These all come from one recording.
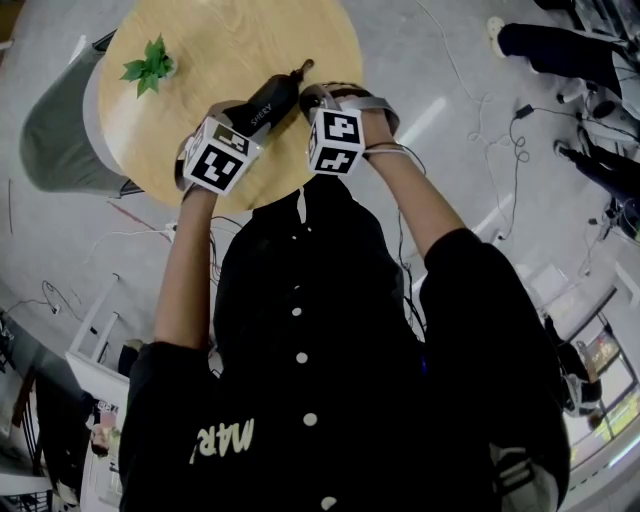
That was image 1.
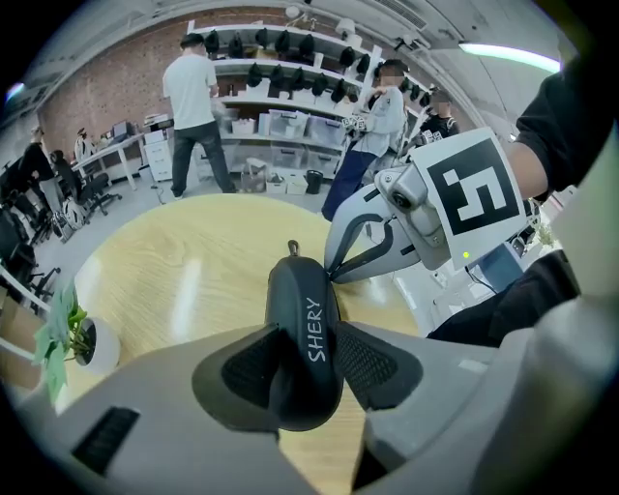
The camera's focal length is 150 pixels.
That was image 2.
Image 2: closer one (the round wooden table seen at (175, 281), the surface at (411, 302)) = The round wooden table seen at (175, 281).
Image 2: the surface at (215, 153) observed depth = 106.5 cm.
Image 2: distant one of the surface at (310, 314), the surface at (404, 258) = The surface at (404, 258).
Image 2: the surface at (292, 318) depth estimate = 9.9 cm.
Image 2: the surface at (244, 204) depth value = 26.7 cm.
